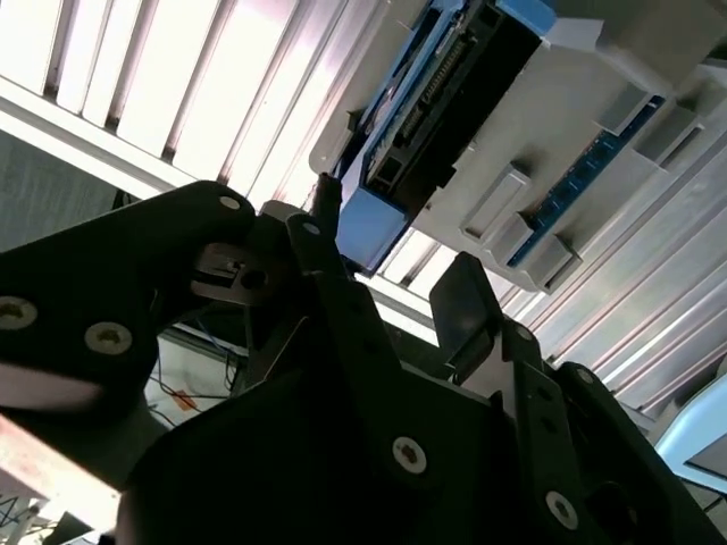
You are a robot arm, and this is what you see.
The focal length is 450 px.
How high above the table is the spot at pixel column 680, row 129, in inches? 0.9
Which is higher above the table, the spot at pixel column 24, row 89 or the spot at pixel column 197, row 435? spot at pixel column 197, row 435
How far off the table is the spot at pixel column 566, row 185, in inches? 0.7
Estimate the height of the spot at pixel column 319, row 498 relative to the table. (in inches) 10.5
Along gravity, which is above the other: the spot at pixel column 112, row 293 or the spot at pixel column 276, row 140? spot at pixel column 112, row 293
